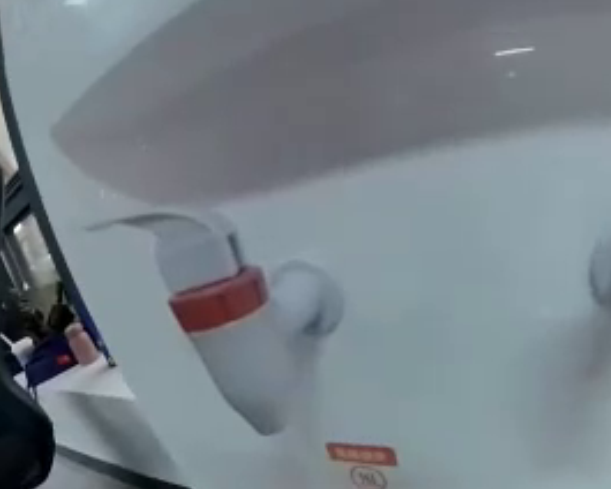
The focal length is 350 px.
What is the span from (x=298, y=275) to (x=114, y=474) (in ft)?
4.214

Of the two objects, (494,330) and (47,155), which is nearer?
(494,330)

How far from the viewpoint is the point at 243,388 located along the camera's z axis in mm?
88

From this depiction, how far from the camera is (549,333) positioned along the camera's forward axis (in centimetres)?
8.7

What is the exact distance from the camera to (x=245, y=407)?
0.305ft

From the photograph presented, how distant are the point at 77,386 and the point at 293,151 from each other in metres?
1.160

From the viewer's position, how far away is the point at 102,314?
14.4 cm

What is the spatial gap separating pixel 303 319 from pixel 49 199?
117 mm

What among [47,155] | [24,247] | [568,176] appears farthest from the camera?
[24,247]

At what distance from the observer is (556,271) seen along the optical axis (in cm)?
8.4

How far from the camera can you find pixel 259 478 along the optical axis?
0.470 ft

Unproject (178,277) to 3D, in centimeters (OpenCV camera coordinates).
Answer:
(-3.7, 0.9, 10.1)

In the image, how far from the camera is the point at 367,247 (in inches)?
4.30

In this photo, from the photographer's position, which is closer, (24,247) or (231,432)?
(231,432)

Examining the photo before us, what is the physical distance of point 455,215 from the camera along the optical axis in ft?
0.313

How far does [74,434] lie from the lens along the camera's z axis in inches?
40.22

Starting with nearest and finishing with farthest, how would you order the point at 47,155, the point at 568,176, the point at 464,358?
1. the point at 568,176
2. the point at 464,358
3. the point at 47,155

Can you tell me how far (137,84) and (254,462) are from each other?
0.156m

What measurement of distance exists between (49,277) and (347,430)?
1803 millimetres

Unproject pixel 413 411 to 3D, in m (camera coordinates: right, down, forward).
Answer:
(0.040, 0.060, 0.113)

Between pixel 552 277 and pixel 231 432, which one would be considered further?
pixel 231 432

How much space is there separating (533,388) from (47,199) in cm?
19.9

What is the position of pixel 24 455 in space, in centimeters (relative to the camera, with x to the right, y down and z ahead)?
(-60.7, 38.5, 53.6)
